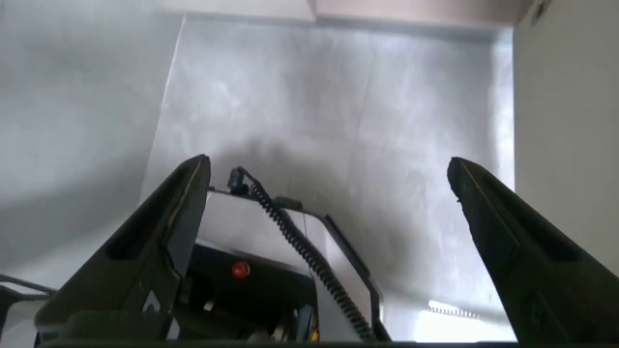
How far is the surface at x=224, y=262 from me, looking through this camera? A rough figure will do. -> Depth: 54 cm.
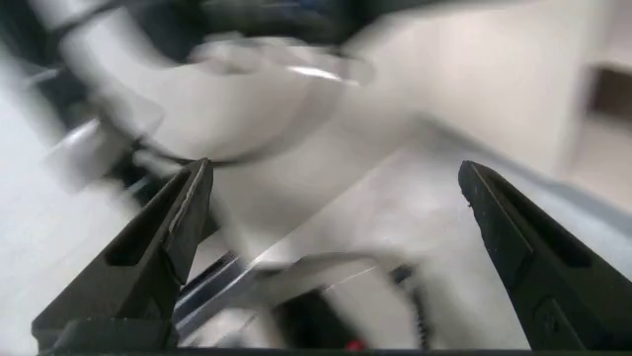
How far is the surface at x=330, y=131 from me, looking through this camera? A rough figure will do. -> Depth: 89 cm.
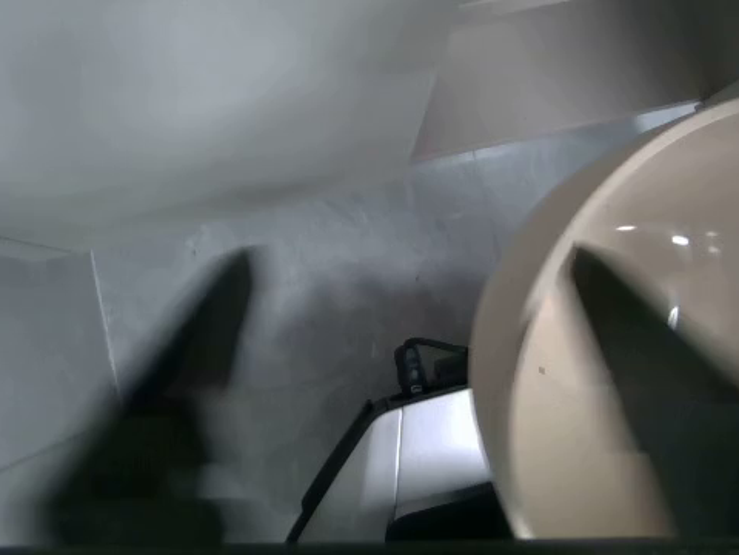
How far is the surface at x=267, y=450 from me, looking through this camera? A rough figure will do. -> Depth: 68 cm.
